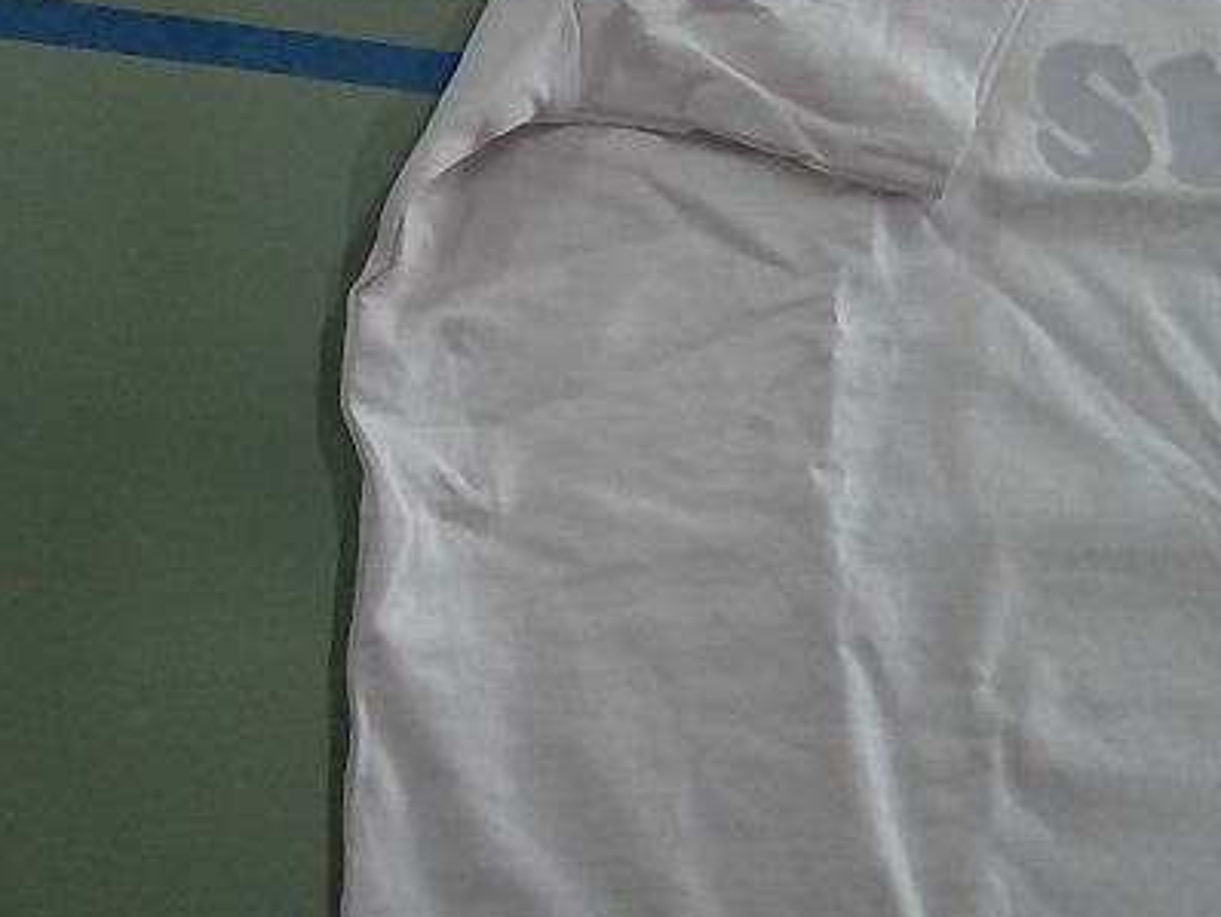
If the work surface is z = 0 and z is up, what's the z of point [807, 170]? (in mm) 0
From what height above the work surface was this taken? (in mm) 285
